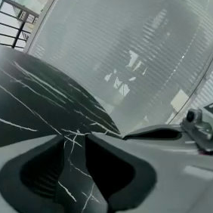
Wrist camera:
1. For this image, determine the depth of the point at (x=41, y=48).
674 mm
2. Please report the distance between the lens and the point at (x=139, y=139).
175 mm
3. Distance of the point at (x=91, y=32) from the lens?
609 mm
